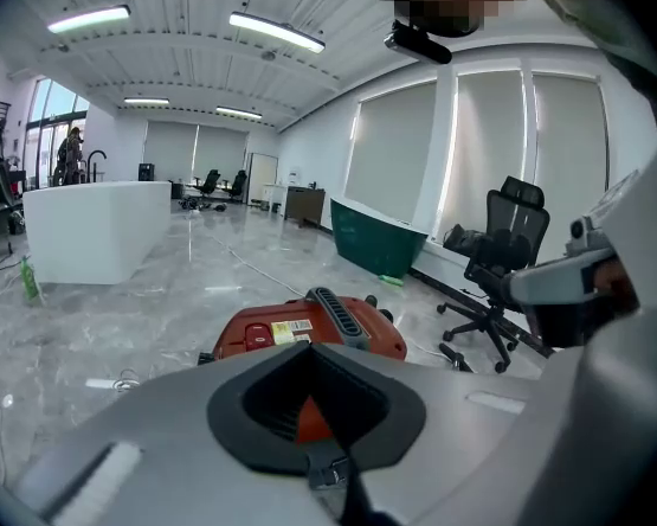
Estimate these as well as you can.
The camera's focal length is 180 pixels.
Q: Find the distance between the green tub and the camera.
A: 1.72 m
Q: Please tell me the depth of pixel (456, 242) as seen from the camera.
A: 1.62 m
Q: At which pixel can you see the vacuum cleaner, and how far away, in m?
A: (307, 327), 0.24 m
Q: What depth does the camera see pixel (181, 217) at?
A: 2.34 m
